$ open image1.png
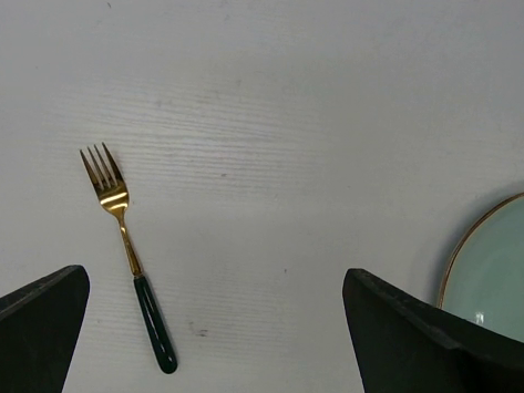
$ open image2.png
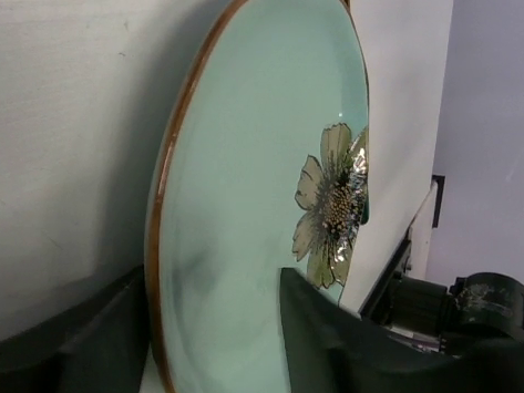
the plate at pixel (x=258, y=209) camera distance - 19.8 centimeters.
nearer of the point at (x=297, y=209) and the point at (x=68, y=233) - The point at (x=68, y=233).
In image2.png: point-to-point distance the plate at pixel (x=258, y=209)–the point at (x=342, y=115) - 9.0 centimeters.
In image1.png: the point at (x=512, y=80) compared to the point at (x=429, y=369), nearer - The point at (x=429, y=369).
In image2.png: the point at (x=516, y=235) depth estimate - 72.1 centimeters.
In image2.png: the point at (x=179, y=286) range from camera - 15.1 centimeters.
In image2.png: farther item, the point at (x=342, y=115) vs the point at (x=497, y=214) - The point at (x=497, y=214).
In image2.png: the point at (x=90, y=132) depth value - 11.6 centimeters.
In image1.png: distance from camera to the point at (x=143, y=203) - 34.1 centimeters.
